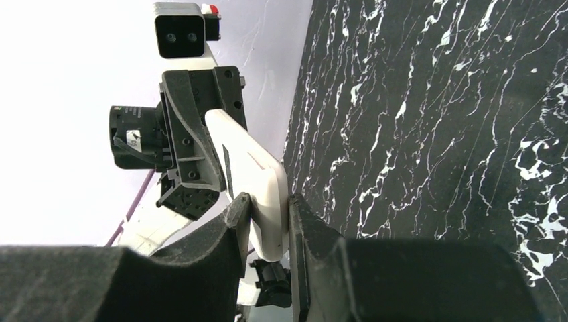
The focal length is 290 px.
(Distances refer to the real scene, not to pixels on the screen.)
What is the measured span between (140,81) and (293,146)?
393 millimetres

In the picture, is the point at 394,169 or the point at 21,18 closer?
the point at 394,169

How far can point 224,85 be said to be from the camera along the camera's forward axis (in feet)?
0.84

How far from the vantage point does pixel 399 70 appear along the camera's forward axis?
450 millimetres

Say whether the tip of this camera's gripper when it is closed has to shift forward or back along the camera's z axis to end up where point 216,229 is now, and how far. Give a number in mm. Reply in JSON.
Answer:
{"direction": "back", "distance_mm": 56}

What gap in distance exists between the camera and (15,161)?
0.61 meters

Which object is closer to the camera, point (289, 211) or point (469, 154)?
point (289, 211)

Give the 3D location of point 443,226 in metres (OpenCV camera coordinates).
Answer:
(0.203, 0.080, 0.369)

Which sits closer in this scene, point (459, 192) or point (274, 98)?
point (459, 192)

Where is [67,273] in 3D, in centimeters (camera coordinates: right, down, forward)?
(-2.4, 1.2, 3.2)

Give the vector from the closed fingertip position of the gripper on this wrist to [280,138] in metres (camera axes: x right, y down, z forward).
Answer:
(-0.002, -0.090, 0.680)

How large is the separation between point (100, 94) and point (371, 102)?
0.57 m

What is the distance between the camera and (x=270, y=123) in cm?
80.3

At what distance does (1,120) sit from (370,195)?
0.74 metres

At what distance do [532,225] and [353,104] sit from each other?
336 millimetres

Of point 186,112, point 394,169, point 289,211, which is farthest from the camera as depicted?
point 394,169

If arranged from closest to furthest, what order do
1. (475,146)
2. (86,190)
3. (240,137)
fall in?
(240,137), (475,146), (86,190)

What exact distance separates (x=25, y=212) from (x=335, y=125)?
72.3 centimetres

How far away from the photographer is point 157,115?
0.31m

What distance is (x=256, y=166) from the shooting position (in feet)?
0.45

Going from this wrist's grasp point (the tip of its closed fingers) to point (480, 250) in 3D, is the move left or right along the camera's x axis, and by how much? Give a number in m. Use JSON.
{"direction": "right", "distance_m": 0.030}

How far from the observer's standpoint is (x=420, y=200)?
402mm

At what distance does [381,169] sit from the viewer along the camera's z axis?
0.47m

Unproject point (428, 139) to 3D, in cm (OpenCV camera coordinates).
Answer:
(19.8, -3.3, 39.7)

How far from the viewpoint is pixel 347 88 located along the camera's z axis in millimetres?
568

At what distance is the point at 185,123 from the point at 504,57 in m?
0.34

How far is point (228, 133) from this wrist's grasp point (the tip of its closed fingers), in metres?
0.05
